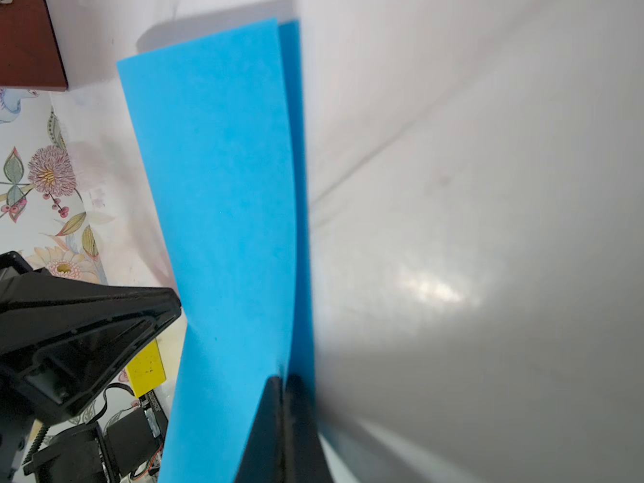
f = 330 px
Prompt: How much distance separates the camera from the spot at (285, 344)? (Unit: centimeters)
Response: 9.2

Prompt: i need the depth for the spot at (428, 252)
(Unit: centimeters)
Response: 5.1

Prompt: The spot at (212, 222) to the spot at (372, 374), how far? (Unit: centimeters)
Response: 6.2

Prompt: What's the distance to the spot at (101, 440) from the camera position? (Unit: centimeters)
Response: 41.6

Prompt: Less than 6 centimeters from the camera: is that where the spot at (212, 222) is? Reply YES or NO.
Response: NO

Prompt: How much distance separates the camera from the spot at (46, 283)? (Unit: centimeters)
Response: 15.3

